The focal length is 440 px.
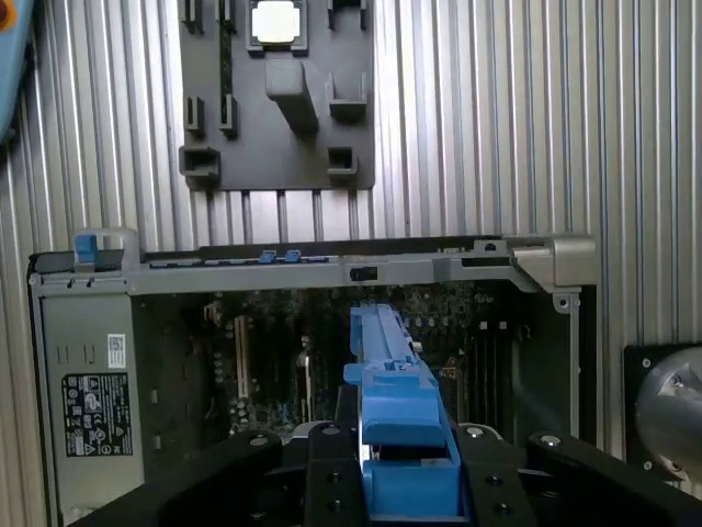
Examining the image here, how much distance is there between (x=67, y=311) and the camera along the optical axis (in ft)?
1.035

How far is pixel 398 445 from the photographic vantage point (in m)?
0.107

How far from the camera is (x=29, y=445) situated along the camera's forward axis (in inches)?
19.79

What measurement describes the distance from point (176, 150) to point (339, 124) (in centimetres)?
18.0

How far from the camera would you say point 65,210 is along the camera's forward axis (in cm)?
47.2

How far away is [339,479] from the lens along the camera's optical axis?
0.092 m

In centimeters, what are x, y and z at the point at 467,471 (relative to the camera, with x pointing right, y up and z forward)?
(2.6, -4.5, 9.6)

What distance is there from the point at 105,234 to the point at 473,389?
1.266 ft

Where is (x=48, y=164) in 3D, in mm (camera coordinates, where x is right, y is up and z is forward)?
(-330, 115, 470)

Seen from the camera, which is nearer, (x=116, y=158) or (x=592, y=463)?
(x=592, y=463)

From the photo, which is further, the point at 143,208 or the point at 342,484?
the point at 143,208

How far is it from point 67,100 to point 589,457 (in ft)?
1.852

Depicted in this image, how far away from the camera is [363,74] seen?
1.490 ft

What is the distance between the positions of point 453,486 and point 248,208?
0.417 m

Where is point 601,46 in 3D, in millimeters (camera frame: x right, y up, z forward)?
(276, 244, 471)

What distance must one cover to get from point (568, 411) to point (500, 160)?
0.267 m

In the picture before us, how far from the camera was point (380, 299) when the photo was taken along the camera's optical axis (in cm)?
46.5

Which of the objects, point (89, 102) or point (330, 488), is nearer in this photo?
point (330, 488)

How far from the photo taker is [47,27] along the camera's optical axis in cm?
46.5

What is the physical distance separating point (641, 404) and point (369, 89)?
0.466 m

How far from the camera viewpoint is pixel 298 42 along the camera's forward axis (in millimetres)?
454
